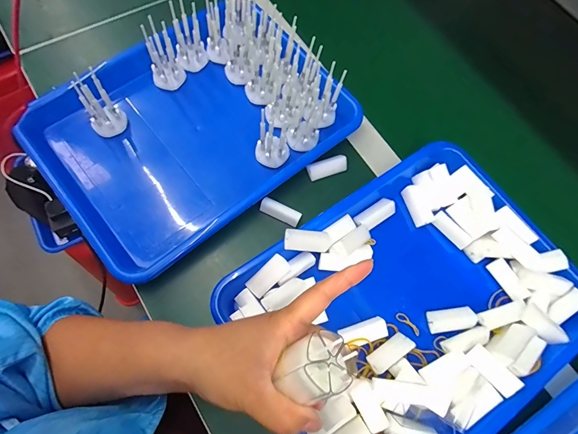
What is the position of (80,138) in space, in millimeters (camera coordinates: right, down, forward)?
(-241, -89, 375)

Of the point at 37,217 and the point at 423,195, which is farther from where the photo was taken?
the point at 37,217

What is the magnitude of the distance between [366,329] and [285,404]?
0.145m

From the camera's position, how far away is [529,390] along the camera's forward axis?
30.9 cm

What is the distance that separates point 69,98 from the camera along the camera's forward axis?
14.65 inches

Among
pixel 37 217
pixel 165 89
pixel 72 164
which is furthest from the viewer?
pixel 37 217

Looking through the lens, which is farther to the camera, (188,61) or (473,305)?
(188,61)

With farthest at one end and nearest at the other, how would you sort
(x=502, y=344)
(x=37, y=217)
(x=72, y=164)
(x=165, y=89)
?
1. (x=37, y=217)
2. (x=165, y=89)
3. (x=72, y=164)
4. (x=502, y=344)

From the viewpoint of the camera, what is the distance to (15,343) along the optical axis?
9.30 inches

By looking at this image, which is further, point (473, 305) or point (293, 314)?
point (473, 305)

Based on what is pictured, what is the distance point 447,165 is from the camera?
0.389m

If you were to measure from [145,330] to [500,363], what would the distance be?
32.0 cm

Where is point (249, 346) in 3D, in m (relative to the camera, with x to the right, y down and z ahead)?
(-0.027, 0.086, 0.214)

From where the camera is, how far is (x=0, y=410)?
19.7cm

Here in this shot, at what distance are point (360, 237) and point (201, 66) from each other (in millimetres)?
296

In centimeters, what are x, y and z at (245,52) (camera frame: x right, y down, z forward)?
(-5.2, -19.4, 40.3)

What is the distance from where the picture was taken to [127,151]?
0.380 meters

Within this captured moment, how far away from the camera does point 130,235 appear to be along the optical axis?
33.7cm

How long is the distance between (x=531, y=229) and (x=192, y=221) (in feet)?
1.177

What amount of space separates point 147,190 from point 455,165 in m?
0.347

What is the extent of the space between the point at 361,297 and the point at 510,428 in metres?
0.168

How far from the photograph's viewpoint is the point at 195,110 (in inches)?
16.25

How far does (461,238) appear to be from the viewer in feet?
1.226
